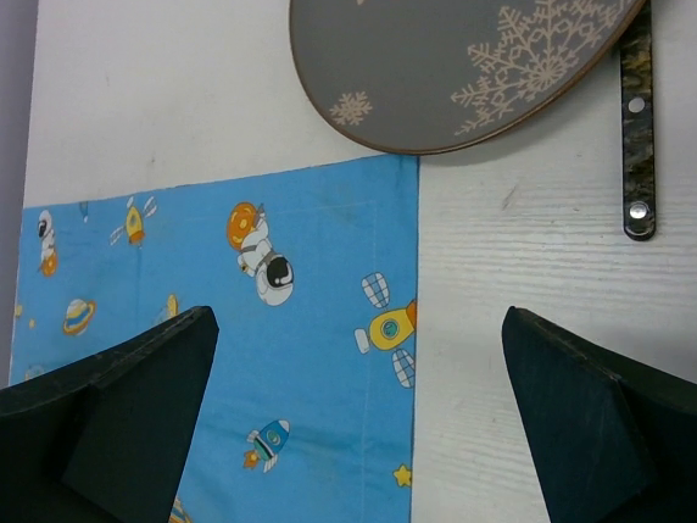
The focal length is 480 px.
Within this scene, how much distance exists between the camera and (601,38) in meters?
0.198

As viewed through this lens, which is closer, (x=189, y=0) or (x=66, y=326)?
(x=189, y=0)

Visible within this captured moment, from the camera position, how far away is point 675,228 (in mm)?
195

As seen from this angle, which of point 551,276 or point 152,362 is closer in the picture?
point 152,362

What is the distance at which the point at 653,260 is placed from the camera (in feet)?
0.654

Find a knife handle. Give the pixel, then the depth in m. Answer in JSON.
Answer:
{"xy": [637, 131], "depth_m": 0.201}

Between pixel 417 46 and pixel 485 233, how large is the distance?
0.112m

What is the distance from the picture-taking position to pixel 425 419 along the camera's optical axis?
0.257 meters

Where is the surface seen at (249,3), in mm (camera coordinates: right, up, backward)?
(-77, 200, -365)

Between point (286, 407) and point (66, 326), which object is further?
point (66, 326)

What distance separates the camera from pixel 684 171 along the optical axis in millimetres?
194

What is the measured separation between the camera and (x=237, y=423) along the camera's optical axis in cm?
34.2

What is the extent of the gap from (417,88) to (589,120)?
90 millimetres

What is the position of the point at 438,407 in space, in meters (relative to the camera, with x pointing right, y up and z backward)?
(0.047, -0.077, -0.254)

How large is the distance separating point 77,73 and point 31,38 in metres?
0.181

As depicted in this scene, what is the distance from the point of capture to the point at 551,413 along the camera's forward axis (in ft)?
0.361

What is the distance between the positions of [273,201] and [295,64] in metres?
0.092

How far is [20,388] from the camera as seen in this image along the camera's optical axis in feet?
0.285
